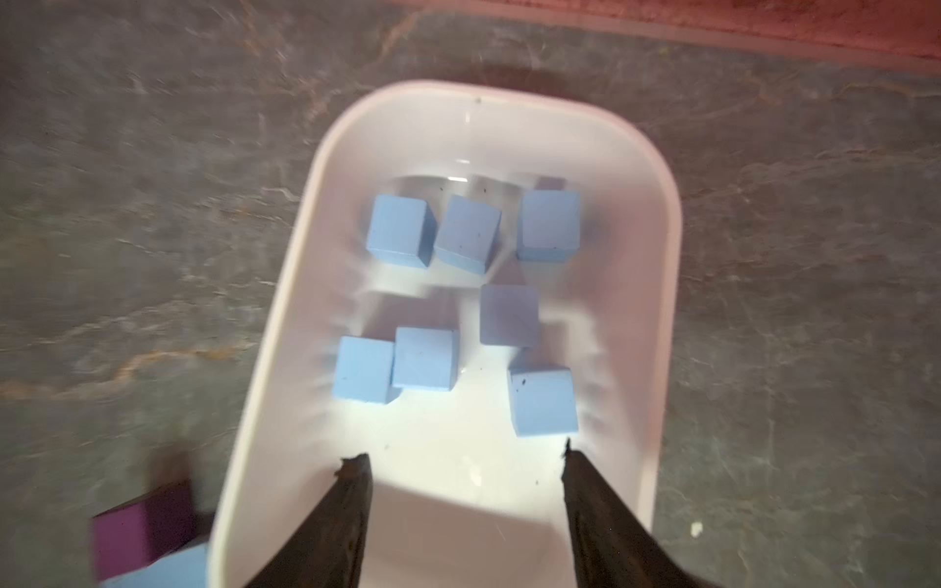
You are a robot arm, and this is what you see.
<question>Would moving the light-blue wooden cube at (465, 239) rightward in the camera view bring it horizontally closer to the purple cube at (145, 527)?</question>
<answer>no</answer>
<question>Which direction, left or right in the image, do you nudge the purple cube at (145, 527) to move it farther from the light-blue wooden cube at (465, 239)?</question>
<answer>left</answer>
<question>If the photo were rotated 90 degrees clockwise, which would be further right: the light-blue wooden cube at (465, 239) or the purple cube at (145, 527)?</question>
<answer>the light-blue wooden cube</answer>
